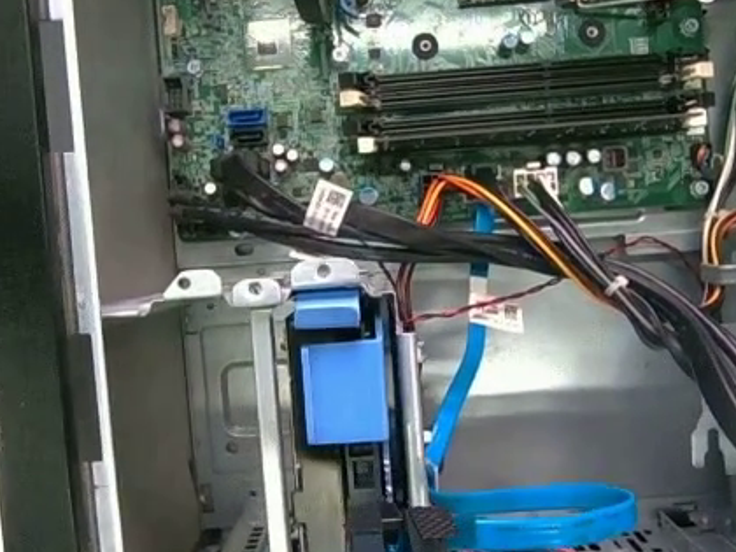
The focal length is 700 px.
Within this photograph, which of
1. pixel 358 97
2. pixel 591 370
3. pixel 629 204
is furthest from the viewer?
pixel 591 370

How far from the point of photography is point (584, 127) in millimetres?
301

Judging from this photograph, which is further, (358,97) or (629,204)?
(629,204)

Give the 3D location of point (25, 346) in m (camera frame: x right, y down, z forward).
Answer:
(-0.082, 0.017, 0.163)

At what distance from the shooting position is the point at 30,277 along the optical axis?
0.531ft

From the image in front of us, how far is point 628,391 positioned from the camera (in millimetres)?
339

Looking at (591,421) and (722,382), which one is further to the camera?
(591,421)

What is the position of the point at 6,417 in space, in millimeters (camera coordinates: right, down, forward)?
(-87, 34, 163)

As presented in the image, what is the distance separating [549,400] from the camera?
1.114 feet

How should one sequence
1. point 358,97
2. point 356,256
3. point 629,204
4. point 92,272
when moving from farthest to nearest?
point 629,204 > point 358,97 > point 356,256 > point 92,272

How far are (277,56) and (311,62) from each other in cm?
1.5

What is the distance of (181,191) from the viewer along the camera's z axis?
0.995ft

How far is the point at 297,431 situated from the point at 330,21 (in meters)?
0.194

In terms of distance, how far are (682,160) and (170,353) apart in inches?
9.71

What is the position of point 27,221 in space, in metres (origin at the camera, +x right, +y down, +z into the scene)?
(-0.081, -0.013, 0.161)

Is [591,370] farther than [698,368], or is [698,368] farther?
[591,370]

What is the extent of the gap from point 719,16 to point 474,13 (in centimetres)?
11.5

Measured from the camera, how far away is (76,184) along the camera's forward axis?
0.549 ft

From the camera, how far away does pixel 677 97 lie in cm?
30.1

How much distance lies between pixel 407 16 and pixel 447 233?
116mm

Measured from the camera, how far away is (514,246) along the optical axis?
0.269 m

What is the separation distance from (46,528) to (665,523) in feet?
0.901

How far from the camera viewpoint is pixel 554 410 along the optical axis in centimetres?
34.0
